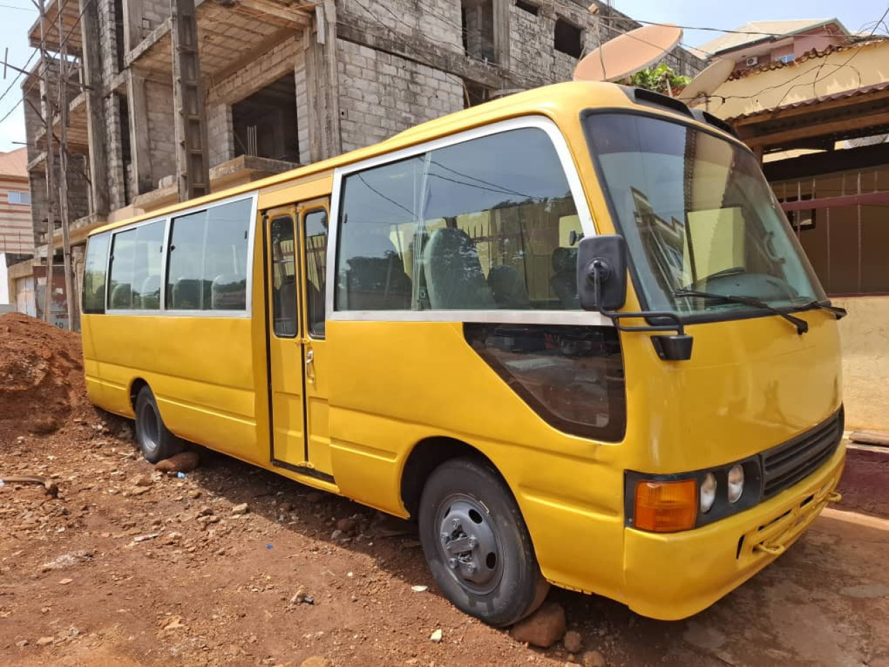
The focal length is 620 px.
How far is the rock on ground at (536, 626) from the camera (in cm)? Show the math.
Edges: (515, 639), (561, 606)
Actual span ≈ 27.5 cm
Apparent span = √((561 − 515)² + (639 − 606)²) = 57 px
Distance from the camera = focal length × actual span / apparent span = 620 × 27.5 / 57 = 299.1 cm
